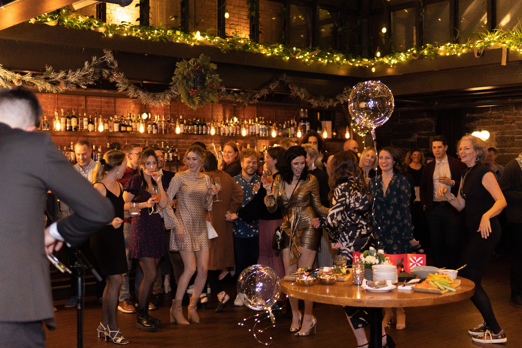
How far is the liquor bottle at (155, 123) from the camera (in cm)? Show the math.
Edge pixels: (155, 115), (155, 133)
True size ≈ 28.9 cm
Size in pixels = 133 - 115 = 18 px
Focal length ≈ 520 px
Distance from the camera = focal length * true size / size in pixels = 520 * 28.9 / 18 = 834.9 cm
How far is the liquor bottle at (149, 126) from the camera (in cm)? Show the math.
Edge pixels: (149, 117), (149, 133)
True size ≈ 24.5 cm
Size in pixels = 133 - 117 = 16 px
Distance from the camera = focal length * true size / size in pixels = 520 * 24.5 / 16 = 796.2 cm
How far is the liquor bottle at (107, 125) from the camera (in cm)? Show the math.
Edge pixels: (110, 117), (109, 131)
True size ≈ 20.9 cm
Size in pixels = sqrt((110 - 109)^2 + (131 - 117)^2) = 14 px
Distance from the camera = focal length * true size / size in pixels = 520 * 20.9 / 14 = 776.3 cm
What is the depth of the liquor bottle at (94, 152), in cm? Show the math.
Edge pixels: (94, 145), (93, 160)
True size ≈ 23.4 cm
Size in pixels = sqrt((94 - 93)^2 + (160 - 145)^2) = 15 px
Distance from the camera = focal length * true size / size in pixels = 520 * 23.4 / 15 = 811.2 cm
